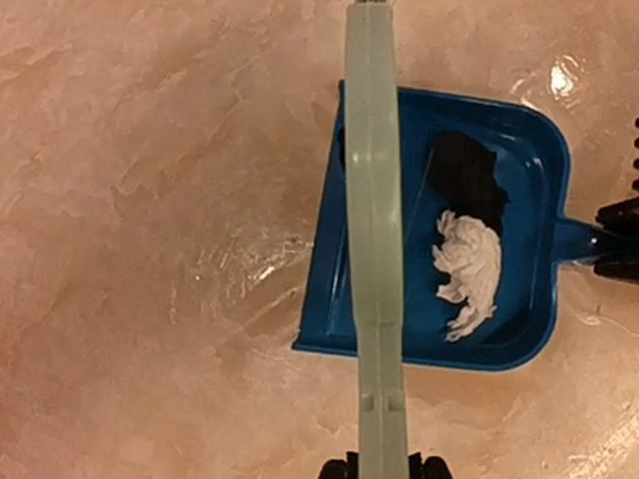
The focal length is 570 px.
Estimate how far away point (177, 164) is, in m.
0.269
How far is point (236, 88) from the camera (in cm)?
27.7
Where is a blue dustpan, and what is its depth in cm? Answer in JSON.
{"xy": [541, 238], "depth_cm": 24.8}
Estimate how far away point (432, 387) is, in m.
0.245
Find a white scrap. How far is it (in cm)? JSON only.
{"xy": [468, 254], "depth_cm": 24.4}
